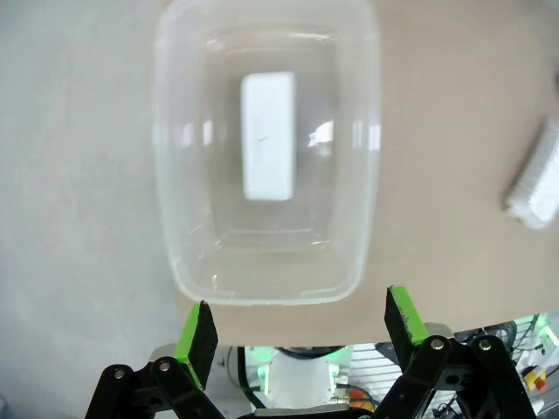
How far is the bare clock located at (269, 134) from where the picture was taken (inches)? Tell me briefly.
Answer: Measured from the camera, the bare clock located at (269, 134) is 12.6 inches away.
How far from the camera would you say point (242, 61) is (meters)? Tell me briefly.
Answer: Point (242, 61) has a depth from the camera of 0.355 meters.
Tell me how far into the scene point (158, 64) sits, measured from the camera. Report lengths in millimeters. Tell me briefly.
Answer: In camera coordinates, point (158, 64) has a depth of 266 millimeters.
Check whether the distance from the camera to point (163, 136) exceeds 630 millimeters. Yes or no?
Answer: No
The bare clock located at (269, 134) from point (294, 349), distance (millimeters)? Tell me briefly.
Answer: Straight-line distance, the bare clock located at (269, 134) to point (294, 349): 469 millimeters.
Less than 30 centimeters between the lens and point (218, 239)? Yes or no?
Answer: No
